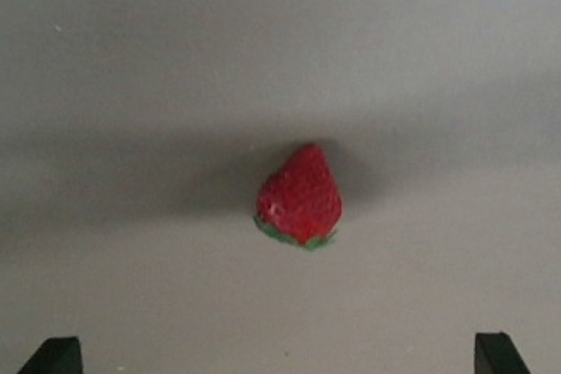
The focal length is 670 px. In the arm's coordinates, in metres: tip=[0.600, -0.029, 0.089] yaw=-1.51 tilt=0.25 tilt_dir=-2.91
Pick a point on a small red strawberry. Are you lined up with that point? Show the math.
Small red strawberry: pixel (297, 211)
Spot straight below the gripper: (280, 195)
Offset right in the picture ≈ 0.006 m
Offset up in the picture ≈ -0.005 m
Picture right, in the arm's axes = (cos(yaw), sin(yaw)) = (cos(-1.51), sin(-1.51)) = (0.061, -0.998)
Picture up, in the arm's axes = (-sin(yaw), cos(yaw)) = (0.998, 0.061)
Move = offset right · picture right + offset up · picture up = 0.006 · (0.061, -0.998) + (-0.005) · (0.998, 0.061) = (-0.005, -0.006) m
Goal = tip + move = (0.600, -0.029) + (-0.005, -0.006) = (0.595, -0.035) m
Length of the move = √((-0.005)² + (-0.006)²) = 0.008 m
Lined up (within 0.02 m)? 0.008 < 0.02, so yes
